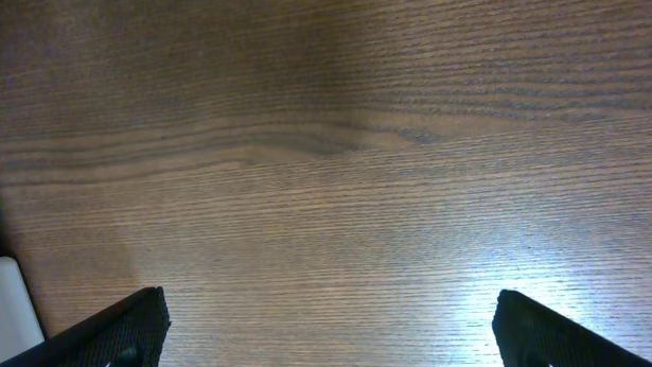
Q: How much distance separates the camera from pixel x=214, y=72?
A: 0.186 meters
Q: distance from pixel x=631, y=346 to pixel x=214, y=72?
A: 0.260 meters
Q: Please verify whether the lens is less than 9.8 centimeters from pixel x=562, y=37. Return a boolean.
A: false
